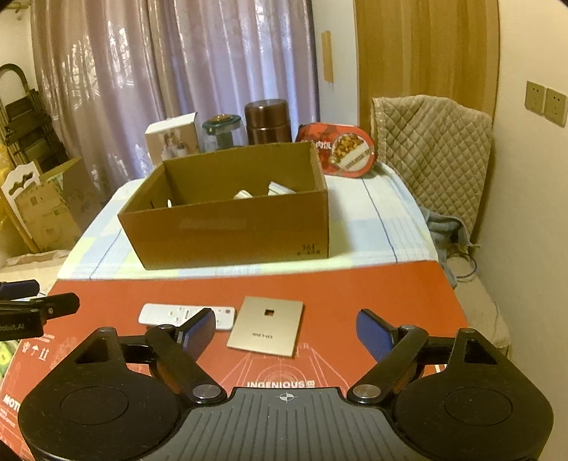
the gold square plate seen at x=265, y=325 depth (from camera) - 13.3 inches
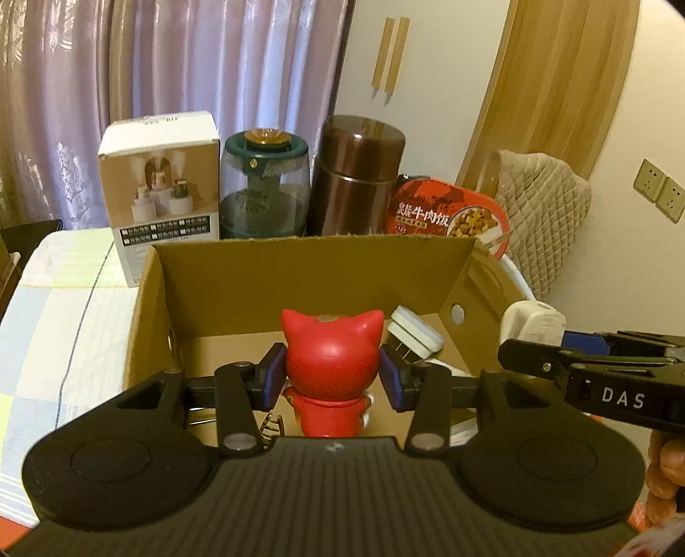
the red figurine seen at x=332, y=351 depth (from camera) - 5.0 inches
